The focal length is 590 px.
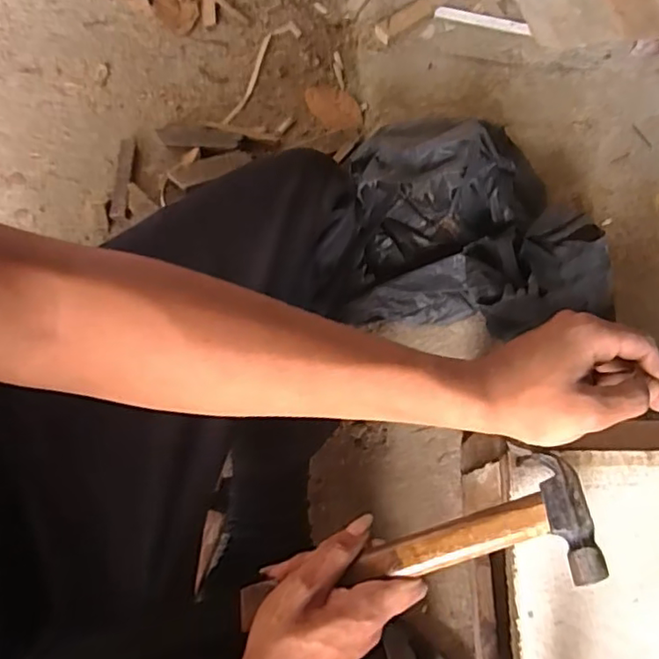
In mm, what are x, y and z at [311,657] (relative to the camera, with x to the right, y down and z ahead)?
(-7, 198, 399)

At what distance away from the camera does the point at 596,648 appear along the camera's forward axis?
0.404 m

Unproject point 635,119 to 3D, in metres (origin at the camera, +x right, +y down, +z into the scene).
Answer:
(0.446, -0.307, 0.769)

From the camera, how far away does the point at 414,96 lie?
0.809 metres

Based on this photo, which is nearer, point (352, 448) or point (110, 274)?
point (110, 274)

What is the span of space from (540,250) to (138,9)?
752 millimetres

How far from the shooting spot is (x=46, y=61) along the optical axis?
91.2 cm

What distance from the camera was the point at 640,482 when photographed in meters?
0.429

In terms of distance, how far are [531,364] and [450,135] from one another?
384 millimetres

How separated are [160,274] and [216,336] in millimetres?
43

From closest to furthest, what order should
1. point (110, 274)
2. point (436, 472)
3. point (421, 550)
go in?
1. point (110, 274)
2. point (421, 550)
3. point (436, 472)

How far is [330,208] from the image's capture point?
1.946 ft

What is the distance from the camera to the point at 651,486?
0.428m

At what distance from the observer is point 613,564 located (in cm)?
41.7

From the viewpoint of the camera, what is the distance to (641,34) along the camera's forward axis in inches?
31.11

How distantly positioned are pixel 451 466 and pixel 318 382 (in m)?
0.402

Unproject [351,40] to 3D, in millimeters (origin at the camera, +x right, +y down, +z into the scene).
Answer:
(33, -439, 846)

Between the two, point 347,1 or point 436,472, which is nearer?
point 436,472

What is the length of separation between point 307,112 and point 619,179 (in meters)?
0.461

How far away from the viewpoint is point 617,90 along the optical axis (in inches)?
31.01

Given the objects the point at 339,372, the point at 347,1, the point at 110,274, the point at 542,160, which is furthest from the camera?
the point at 347,1

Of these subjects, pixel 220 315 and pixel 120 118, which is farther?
pixel 120 118

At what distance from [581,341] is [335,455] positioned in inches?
17.58
